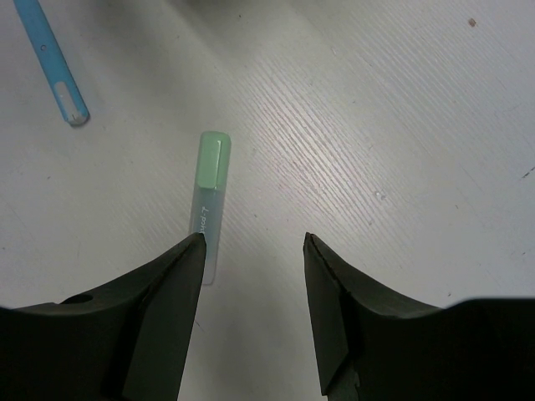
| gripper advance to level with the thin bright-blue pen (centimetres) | 17 |
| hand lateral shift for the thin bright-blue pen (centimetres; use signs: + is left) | 17 |
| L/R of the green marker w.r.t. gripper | left |
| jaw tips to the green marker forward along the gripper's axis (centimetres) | 8 |
